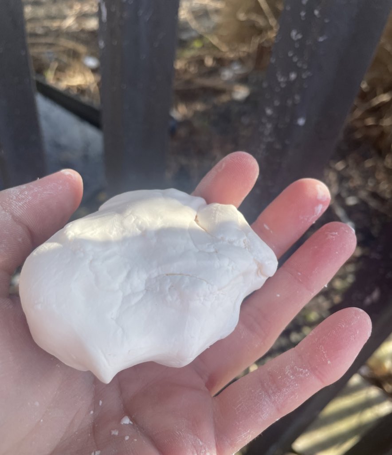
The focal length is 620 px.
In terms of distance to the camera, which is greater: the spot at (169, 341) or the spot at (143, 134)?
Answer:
The spot at (143, 134)
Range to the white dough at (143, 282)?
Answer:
9.8 inches
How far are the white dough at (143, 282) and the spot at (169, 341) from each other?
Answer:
1.0 inches
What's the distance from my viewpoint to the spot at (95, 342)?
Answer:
9.3 inches
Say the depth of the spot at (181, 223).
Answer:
10.5 inches
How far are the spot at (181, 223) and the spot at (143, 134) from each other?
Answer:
4.0 inches
